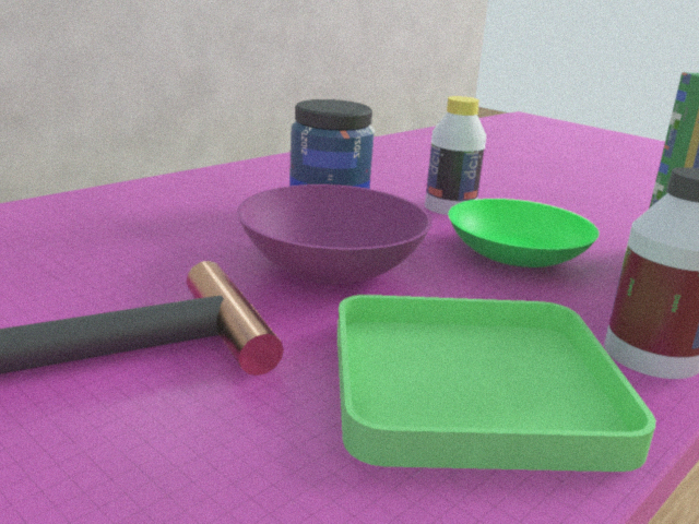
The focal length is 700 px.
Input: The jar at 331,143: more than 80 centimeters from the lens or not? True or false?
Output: False.
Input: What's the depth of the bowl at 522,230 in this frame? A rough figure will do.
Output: 64 centimeters.
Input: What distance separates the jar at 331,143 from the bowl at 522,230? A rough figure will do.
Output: 19 centimeters.
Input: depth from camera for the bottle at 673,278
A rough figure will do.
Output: 40 centimeters.
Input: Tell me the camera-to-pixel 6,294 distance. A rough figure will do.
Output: 48 centimeters.
